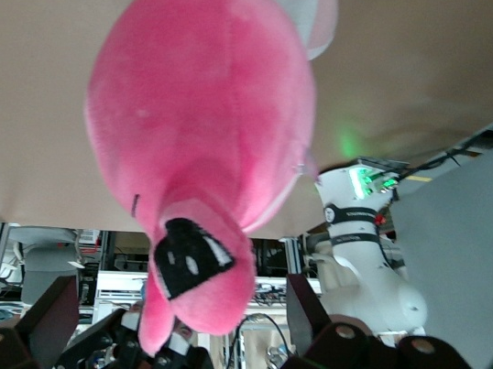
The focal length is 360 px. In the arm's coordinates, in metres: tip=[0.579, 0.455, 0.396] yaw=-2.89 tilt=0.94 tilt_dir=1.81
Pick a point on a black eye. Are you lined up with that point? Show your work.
Black eye: at (188, 264)
Where the gripper would land if it went straight down: (182, 276)
Offset right in the image ~ 0.002 m
Offset up in the image ~ 0.003 m
Image right, in the arm's axes = (cos(yaw), sin(yaw)) = (cos(-2.89), sin(-2.89)) = (-0.969, -0.249)
Image up, in the arm's axes = (-sin(yaw), cos(yaw)) = (0.249, -0.969)
Move = offset right * image right + offset up * image up = 0.002 * (-0.969, -0.249) + 0.003 * (0.249, -0.969) = (-0.001, -0.003) m
Goal = tip + move = (0.579, 0.455) + (-0.001, -0.003) = (0.578, 0.452) m
Length of the move = sqrt((-0.001)**2 + (-0.003)**2) = 0.003 m
Lined up (within 0.02 m)? 0.003 < 0.02, so yes
